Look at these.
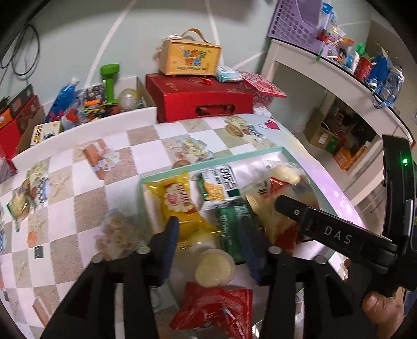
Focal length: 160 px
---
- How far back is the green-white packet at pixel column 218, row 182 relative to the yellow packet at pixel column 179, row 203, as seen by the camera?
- 5.4 cm
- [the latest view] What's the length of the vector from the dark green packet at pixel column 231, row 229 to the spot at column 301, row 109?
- 149.6 cm
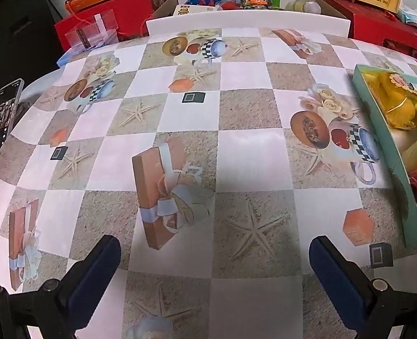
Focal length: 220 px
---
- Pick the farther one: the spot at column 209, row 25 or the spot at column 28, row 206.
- The spot at column 209, row 25
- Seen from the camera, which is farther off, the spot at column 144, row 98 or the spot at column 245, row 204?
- The spot at column 144, row 98
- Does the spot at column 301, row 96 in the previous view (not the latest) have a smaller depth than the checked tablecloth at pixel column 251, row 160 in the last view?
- No
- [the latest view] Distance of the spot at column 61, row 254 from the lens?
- 15.5 cm
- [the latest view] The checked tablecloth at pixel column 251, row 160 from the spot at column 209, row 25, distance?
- 31.0 cm
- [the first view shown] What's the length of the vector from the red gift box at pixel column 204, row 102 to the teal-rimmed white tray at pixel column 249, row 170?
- 26.6 cm
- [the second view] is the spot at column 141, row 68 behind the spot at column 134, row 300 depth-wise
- Yes
